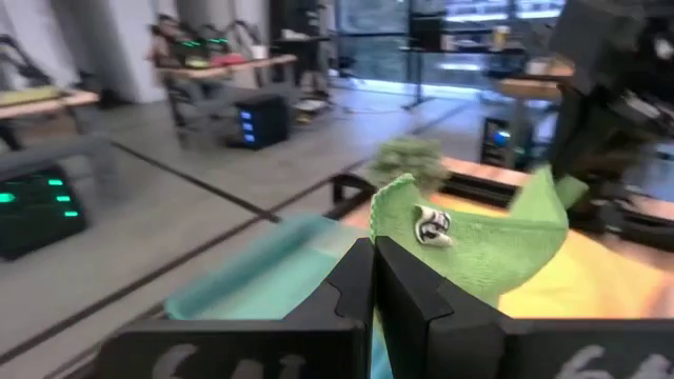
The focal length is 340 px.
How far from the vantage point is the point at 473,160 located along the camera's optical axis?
2.85 metres

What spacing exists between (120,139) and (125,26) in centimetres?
156.5

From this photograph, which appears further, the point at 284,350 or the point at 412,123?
the point at 412,123

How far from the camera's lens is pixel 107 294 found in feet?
5.68

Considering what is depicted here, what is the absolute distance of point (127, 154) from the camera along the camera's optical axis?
142.32 inches

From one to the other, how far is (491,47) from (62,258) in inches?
166.38

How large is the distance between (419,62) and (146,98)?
12.754 ft

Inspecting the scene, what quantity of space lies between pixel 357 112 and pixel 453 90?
137.5 cm

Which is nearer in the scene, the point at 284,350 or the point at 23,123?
the point at 284,350

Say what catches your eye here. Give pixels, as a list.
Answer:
- small white label (432,225)

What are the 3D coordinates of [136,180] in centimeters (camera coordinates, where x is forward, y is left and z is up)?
(297.8, 179.3, 10.7)

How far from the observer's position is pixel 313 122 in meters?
4.22

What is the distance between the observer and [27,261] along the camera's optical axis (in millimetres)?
2035

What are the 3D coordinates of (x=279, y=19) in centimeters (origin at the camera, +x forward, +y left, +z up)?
(385.9, 69.0, 197.2)

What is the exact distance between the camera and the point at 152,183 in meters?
2.91

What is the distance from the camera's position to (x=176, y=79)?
3.18 meters

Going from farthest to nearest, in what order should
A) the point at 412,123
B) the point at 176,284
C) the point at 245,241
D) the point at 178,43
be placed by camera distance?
the point at 412,123, the point at 178,43, the point at 245,241, the point at 176,284

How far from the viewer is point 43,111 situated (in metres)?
2.19
